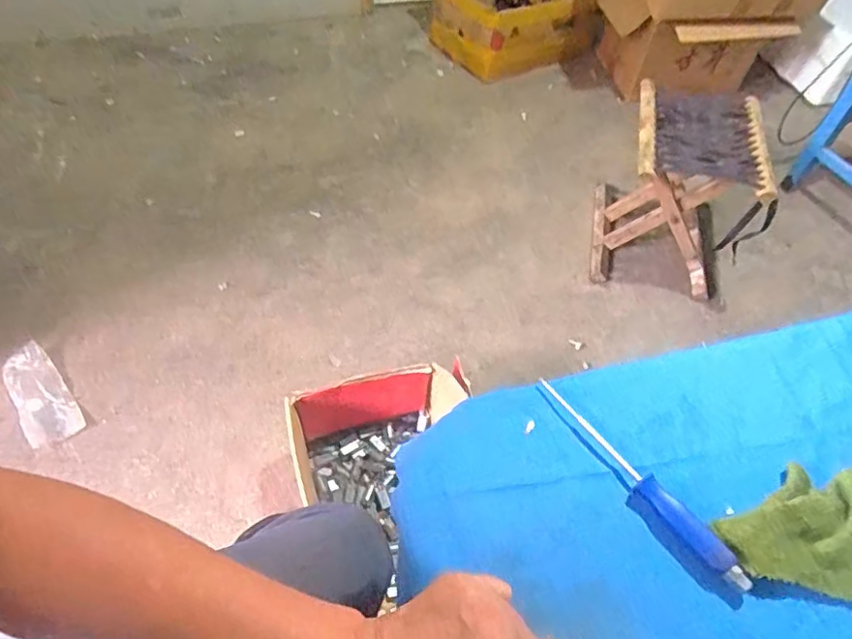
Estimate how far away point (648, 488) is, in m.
0.408
